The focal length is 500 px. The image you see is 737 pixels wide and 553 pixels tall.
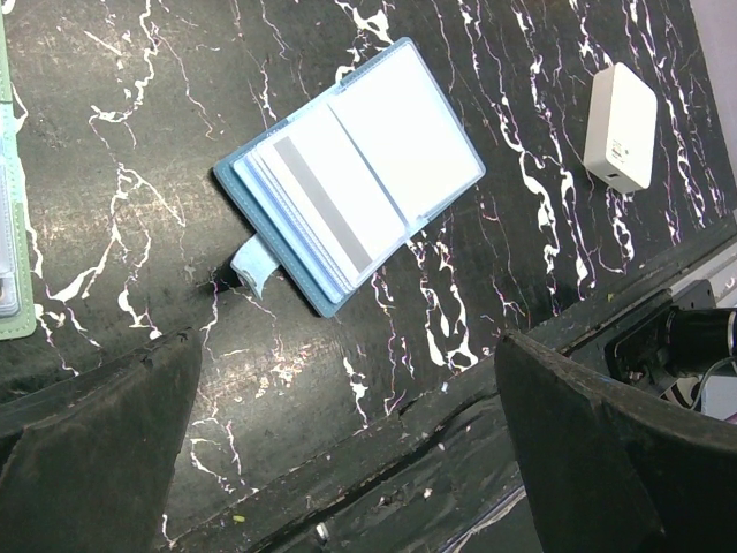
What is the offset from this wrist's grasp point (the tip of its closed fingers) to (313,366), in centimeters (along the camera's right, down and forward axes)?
(-2.4, 3.2, 13.4)

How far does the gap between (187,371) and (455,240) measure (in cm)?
24.8

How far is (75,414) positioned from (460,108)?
0.34m

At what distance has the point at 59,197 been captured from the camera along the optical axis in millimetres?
220

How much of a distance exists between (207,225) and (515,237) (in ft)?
0.78

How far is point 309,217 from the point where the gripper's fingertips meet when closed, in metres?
0.14

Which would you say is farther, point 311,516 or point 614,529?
point 311,516

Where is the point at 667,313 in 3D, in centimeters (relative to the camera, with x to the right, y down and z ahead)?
(28.5, 3.6, 48.0)

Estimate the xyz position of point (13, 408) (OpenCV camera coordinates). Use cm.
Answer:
(-6.3, 2.3, 8.5)

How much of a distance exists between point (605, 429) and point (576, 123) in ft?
1.38

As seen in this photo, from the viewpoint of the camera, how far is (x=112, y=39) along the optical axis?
24.0 centimetres

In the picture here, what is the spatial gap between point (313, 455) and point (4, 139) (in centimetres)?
21.5

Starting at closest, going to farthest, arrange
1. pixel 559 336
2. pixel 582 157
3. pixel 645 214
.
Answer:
1. pixel 559 336
2. pixel 582 157
3. pixel 645 214

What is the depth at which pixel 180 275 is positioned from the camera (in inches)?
9.72

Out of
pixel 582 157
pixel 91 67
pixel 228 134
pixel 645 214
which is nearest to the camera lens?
pixel 91 67

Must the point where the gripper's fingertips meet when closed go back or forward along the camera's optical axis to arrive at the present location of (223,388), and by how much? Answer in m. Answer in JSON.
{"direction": "forward", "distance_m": 0.104}

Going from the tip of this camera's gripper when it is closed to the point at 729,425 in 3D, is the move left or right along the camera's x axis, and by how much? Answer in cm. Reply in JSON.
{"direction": "right", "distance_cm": 6.6}

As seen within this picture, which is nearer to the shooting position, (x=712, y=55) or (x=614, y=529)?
(x=614, y=529)

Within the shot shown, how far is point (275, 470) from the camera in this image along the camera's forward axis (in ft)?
0.87

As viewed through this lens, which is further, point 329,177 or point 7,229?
point 329,177

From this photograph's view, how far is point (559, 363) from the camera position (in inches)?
4.48

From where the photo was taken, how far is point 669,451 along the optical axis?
70 millimetres

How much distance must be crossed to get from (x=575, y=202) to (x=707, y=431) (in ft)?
1.29

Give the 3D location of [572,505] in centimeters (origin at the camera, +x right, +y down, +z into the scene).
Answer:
(4.1, 4.6, 9.9)

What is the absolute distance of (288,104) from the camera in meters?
0.29

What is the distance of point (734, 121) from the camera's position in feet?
2.05

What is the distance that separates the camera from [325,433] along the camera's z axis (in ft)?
0.93
